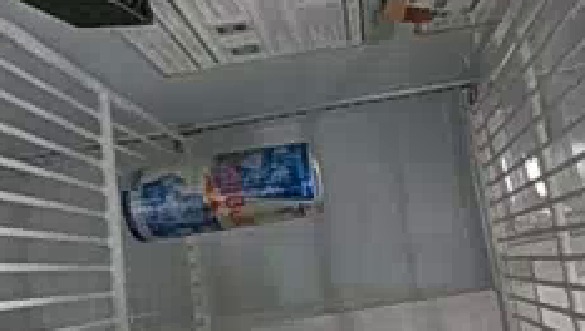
Query: Is the blue can at (x=224, y=191) more than 63 cm from where the picture was taken? Reply YES or NO.
Result: NO
Query: Is it the case that point (x=505, y=274) lies farther from the camera than point (x=523, y=166)? Reply YES or NO.
Result: YES
Query: Please compute the straight-line distance between the blue can at (x=224, y=191) and point (x=254, y=252). Give it in centimeters.
Result: 17.9 cm
Query: Straight-line distance, point (x=528, y=219) to point (x=523, y=166)? Give it in centimeters.
Result: 3.9 cm
Query: What distance separates point (x=254, y=252) from the camera? Give it in centimeters.
Result: 53.3 cm
Query: Range to point (x=302, y=156)? Give it in centimeters.
Result: 36.8 cm
Query: Q: distance between point (x=505, y=274) and point (x=302, y=156)? Give it in centimeters.
Result: 22.3 cm
